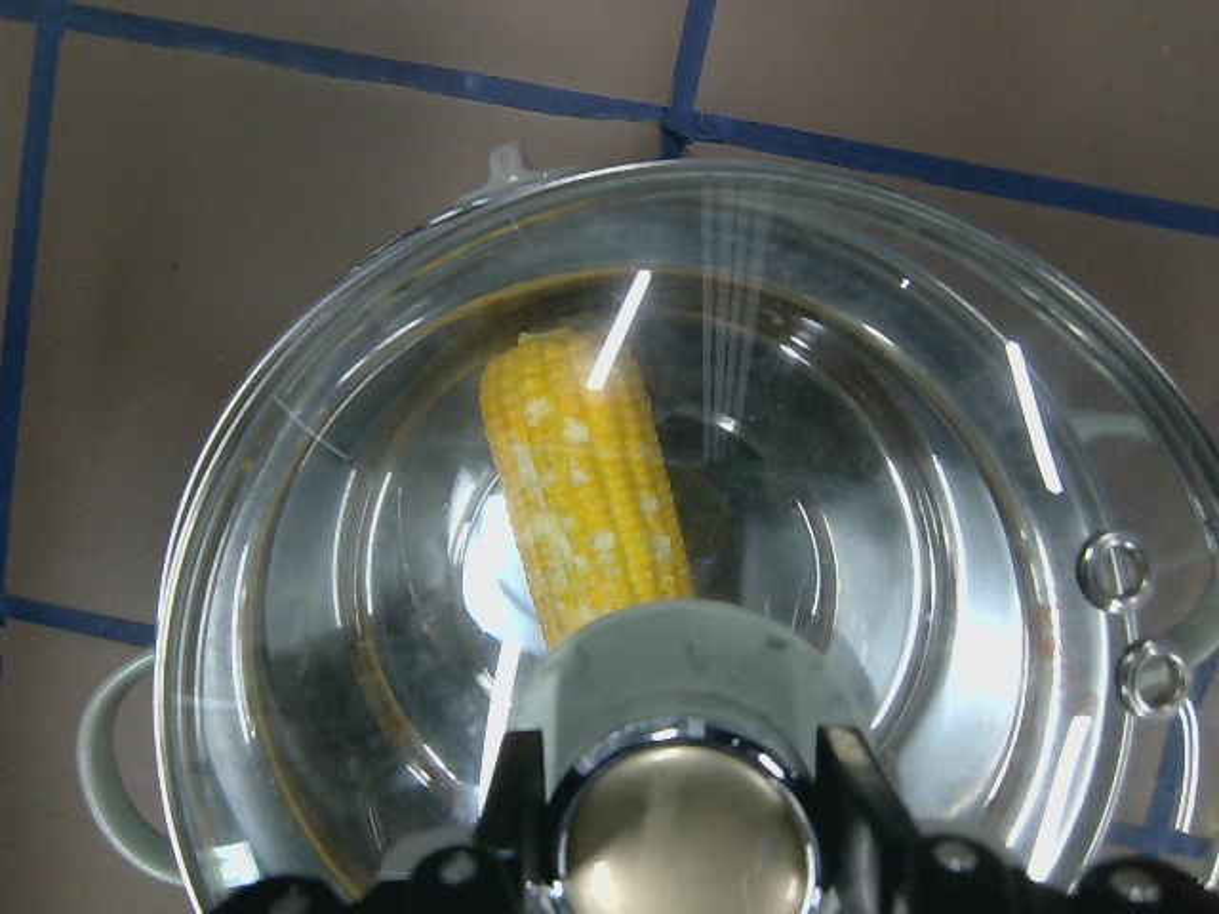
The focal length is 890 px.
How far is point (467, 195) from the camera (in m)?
0.338
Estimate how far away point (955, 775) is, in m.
0.250
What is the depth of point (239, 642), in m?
0.221
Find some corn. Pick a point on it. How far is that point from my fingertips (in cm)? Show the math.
Where the fingertips would meet: pixel (678, 775), depth ~ 16.0 cm
Corn: pixel (574, 448), depth ~ 25.0 cm
Ahead = object depth - fingertip depth = 25.0 - 16.0 = 9.0 cm
Right of the fingertips ~ -2.3 cm
Down from the fingertips ~ -6.0 cm
Straight-line distance = sqrt(ahead**2 + right**2 + down**2) = sqrt(9.0**2 + (-2.3)**2 + (-6.0)**2) = 11.1 cm
